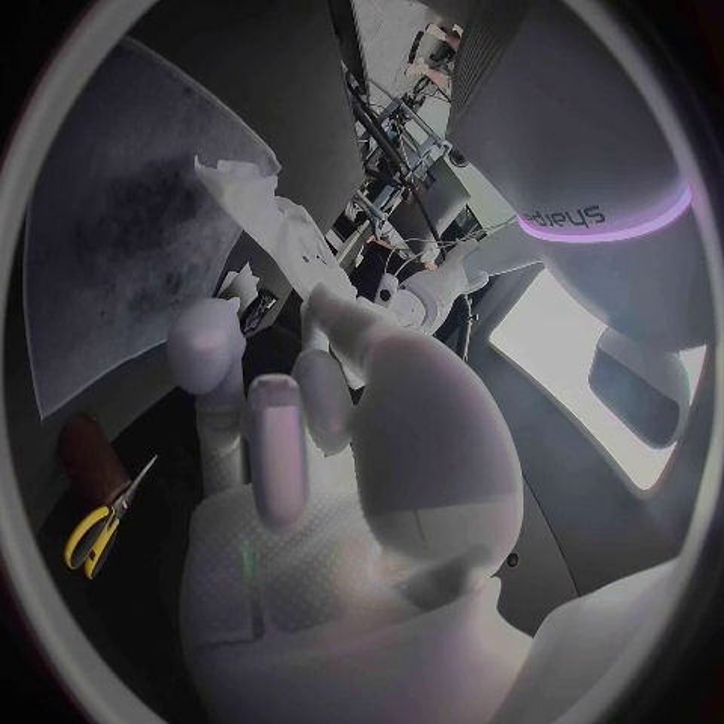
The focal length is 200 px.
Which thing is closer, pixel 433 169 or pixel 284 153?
pixel 284 153

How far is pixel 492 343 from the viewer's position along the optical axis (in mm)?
1688

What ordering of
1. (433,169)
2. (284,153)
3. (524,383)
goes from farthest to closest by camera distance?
(524,383) → (433,169) → (284,153)

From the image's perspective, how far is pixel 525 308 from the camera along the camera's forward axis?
142.4 cm

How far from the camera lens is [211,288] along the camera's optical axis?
0.975ft

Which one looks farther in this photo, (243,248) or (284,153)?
(243,248)

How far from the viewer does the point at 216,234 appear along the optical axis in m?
0.231

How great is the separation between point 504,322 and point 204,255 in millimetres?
2161

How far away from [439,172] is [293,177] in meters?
1.188

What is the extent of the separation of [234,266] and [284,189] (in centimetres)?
14.5

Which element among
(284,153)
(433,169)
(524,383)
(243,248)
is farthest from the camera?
(524,383)

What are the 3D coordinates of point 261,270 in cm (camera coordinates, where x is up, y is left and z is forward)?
(17.1, 22.0, 43.1)

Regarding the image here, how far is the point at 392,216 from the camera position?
1166 millimetres

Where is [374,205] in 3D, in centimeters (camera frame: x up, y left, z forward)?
(75.8, -11.7, 109.8)

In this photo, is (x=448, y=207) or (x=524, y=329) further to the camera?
(x=524, y=329)

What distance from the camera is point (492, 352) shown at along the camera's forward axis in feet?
5.634

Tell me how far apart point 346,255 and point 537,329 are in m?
1.624

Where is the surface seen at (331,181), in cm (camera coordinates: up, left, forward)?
(34.3, 5.8, 41.1)

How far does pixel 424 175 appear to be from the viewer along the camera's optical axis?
41.33 inches

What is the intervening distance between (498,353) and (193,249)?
2.107 metres

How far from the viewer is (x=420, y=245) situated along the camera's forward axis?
3.870ft

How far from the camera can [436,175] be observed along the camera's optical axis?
1.025 meters
